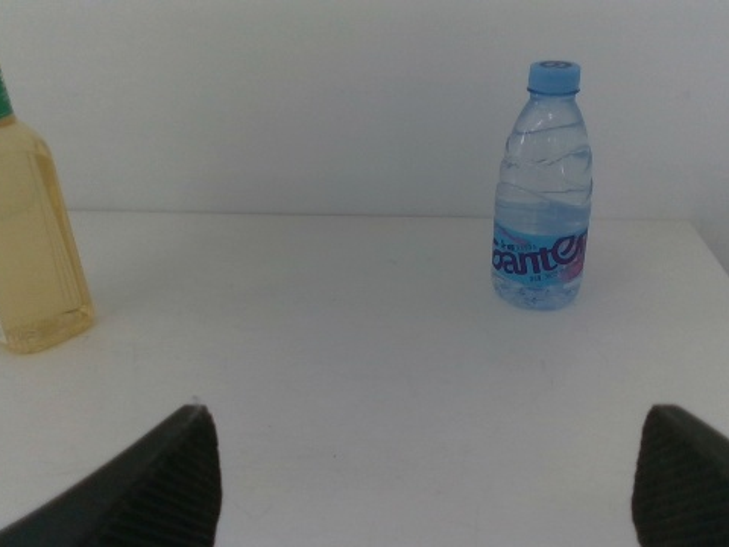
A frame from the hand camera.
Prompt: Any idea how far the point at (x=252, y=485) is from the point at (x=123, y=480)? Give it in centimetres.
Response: ~27.0 centimetres.

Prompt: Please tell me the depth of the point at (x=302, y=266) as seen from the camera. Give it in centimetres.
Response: ~56.1 centimetres.

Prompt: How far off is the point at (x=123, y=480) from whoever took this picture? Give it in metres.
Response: ~0.089 metres.

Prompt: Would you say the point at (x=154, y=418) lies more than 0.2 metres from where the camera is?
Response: Yes.

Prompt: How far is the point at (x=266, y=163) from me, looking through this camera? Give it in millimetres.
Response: ~637 millimetres.

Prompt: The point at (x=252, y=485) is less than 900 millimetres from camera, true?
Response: Yes.

